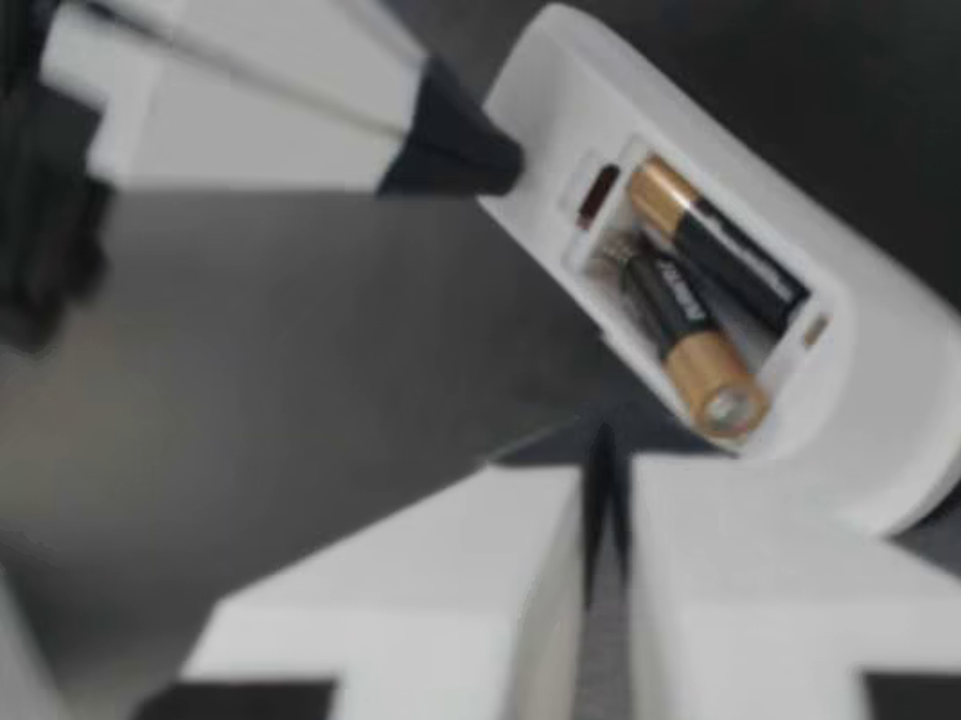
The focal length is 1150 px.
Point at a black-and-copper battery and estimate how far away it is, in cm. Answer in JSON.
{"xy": [665, 198], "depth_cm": 22.8}
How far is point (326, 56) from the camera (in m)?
0.211
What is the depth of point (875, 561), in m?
0.075
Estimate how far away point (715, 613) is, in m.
0.068
